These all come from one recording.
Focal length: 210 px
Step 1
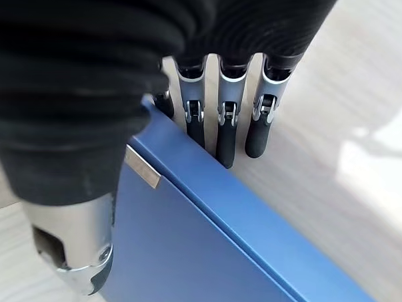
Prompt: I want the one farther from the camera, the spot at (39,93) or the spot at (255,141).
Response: the spot at (255,141)

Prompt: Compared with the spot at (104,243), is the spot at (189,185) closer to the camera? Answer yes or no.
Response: no

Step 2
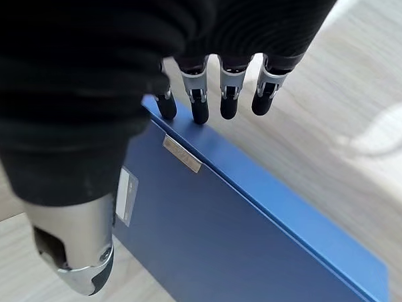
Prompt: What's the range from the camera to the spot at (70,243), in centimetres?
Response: around 6.2 cm

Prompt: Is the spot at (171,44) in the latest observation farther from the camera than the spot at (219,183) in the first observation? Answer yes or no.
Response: no

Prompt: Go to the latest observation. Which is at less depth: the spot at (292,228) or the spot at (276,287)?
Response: the spot at (292,228)

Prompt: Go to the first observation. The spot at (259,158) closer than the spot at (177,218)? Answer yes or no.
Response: no

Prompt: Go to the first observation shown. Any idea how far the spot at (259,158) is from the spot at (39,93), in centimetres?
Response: around 12.7 cm

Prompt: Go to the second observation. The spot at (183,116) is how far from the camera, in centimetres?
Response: around 17.5 cm

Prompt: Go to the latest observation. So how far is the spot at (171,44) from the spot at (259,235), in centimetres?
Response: around 12.6 cm

